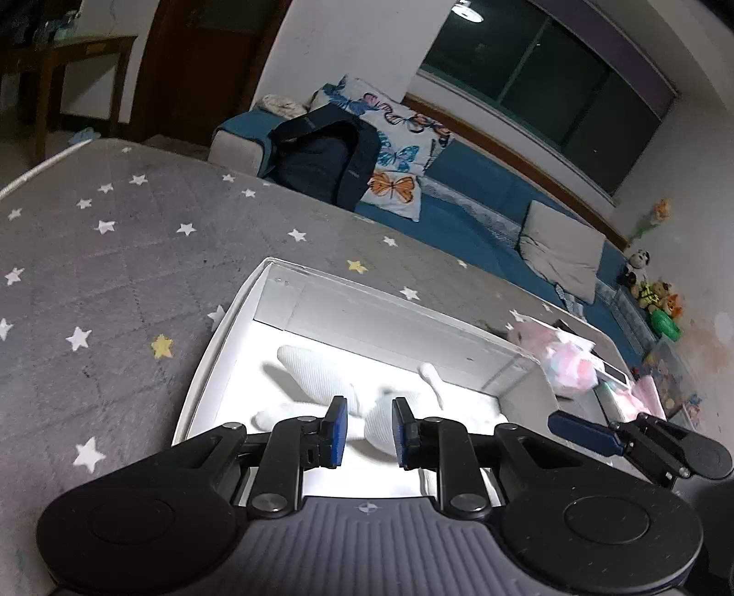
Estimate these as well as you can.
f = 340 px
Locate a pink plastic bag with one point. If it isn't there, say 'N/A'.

(569,361)

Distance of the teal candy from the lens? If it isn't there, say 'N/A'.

N/A

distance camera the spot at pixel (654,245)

1.83 meters, roughly.

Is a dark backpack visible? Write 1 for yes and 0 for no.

1

